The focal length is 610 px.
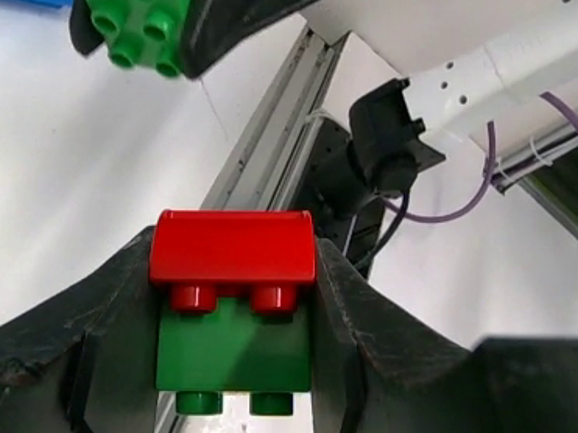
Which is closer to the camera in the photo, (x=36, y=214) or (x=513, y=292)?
(x=36, y=214)

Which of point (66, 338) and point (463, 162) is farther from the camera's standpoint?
point (463, 162)

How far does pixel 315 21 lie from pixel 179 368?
0.773m

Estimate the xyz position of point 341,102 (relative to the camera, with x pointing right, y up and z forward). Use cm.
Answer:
(6.4, 13.9, 73.9)

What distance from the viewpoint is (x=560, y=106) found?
23.24 inches

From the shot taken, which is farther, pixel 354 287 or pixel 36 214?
pixel 36 214

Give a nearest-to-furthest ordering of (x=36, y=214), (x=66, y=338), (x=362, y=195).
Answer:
(x=66, y=338)
(x=36, y=214)
(x=362, y=195)

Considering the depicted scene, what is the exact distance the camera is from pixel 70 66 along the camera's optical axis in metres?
0.518

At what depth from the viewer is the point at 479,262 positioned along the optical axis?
78.9 centimetres

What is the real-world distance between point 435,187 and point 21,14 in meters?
0.523

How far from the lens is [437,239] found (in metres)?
0.751

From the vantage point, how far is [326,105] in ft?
2.345

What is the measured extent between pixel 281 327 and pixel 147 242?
1.36 inches

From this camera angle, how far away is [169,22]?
17.0 cm

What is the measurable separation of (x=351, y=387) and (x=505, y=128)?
85.7 centimetres

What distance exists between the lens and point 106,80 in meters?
0.536

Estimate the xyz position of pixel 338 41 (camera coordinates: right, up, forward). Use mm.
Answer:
(69, 243, 839)

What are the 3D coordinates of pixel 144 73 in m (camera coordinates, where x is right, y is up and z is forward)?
(-0.138, 0.135, 0.569)

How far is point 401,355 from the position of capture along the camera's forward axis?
0.255ft

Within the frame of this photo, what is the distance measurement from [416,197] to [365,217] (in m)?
0.112

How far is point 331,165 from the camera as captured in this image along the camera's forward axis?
61.5cm

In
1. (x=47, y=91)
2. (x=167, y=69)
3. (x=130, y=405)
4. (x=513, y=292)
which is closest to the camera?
(x=130, y=405)

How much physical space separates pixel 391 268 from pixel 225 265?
571 millimetres
